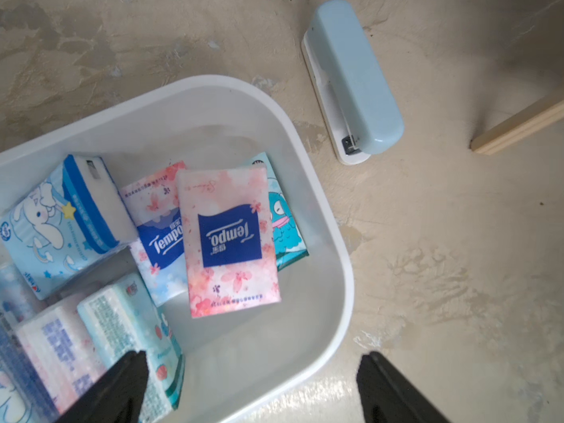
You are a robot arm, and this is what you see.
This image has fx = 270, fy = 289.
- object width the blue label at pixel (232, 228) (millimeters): 33
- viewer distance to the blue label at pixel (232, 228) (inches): 6
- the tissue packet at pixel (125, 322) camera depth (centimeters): 14
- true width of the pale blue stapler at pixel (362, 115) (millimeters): 47
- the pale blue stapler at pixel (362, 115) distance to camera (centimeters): 17
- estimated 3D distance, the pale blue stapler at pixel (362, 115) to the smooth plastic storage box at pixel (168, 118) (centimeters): 12
